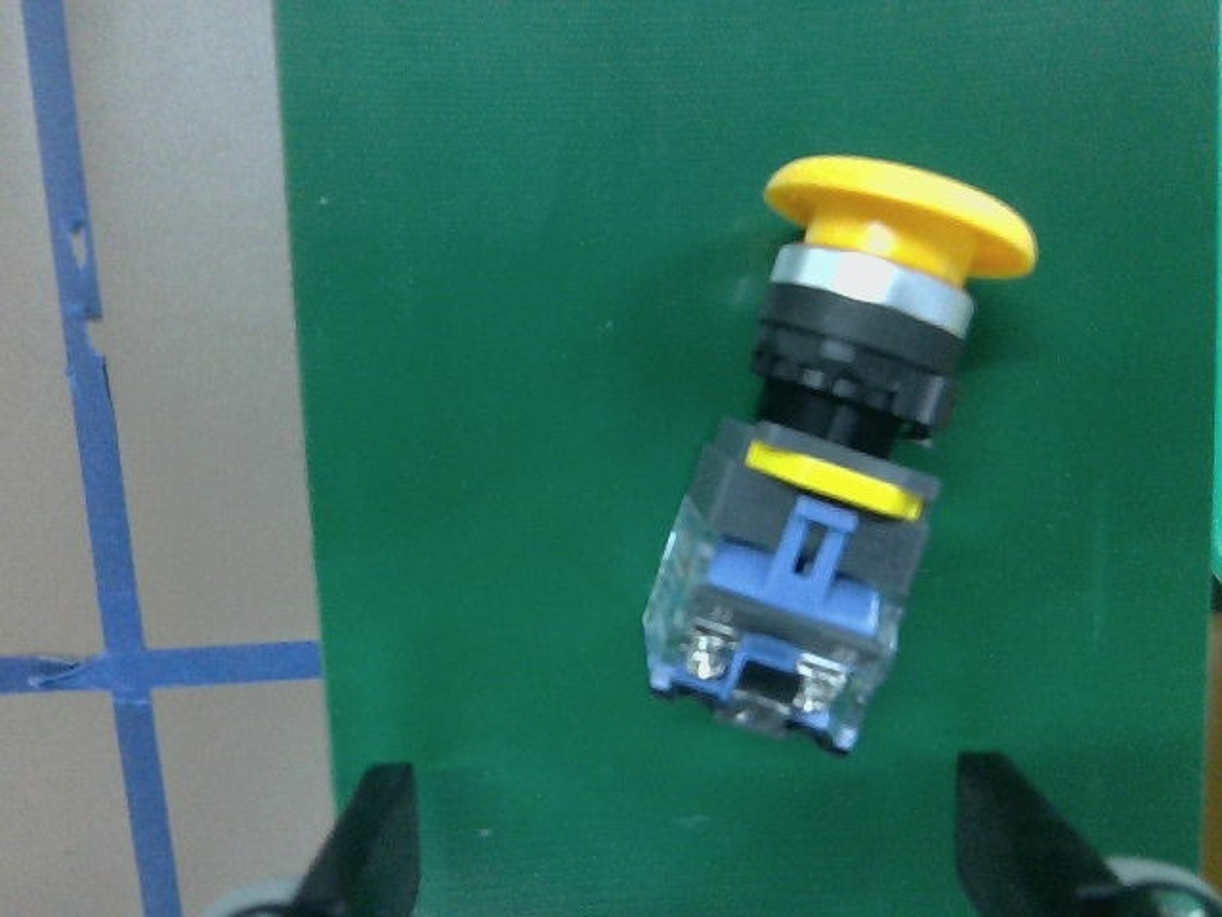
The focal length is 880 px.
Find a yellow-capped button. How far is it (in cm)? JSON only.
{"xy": [913, 218], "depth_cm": 11.7}
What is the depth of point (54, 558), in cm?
22.2
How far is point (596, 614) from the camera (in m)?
0.148
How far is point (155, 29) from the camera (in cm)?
20.8
